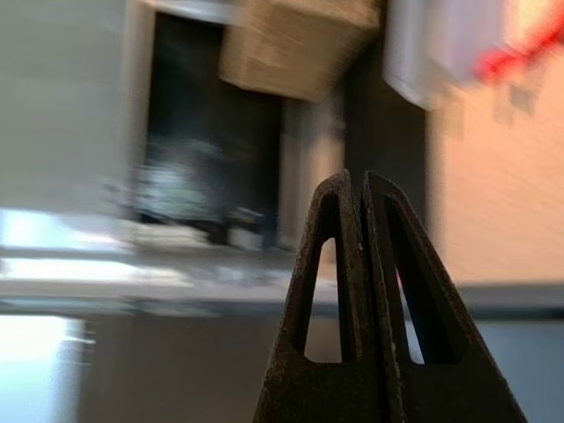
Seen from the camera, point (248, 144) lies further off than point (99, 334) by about 31.6 cm.
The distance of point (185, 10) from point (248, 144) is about 23.8 cm.
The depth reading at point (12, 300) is 63.8 cm.
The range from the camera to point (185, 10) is 93.5 cm.
